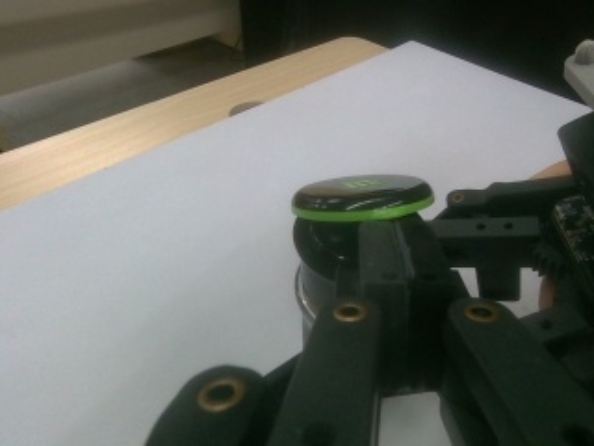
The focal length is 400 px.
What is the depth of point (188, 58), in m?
1.901
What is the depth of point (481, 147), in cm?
35.9
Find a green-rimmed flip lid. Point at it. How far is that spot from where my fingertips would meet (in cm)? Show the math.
Where the fingertips would meet: pixel (387, 250), depth ≈ 11.4 cm
Green-rimmed flip lid: pixel (370, 197), depth ≈ 11.4 cm
Ahead = object depth − fingertip depth = 11.4 − 11.4 = 0.0 cm
Right of the fingertips ≈ -0.5 cm
Down from the fingertips ≈ -1.5 cm
Straight-line distance = √(ahead² + right² + down²) = √(0.0² + (-0.5)² + (-1.5)²) = 1.6 cm
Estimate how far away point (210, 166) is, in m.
0.307
